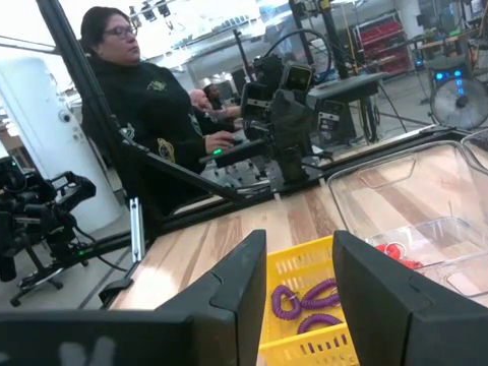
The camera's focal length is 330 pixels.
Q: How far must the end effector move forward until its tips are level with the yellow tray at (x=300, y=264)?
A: 24.9 cm
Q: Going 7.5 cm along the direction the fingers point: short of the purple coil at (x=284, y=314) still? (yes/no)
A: yes
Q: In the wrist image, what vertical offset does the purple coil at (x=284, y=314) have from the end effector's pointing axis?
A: down by 19.6 cm
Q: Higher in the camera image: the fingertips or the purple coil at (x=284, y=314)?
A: the fingertips
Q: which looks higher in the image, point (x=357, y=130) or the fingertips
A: point (x=357, y=130)
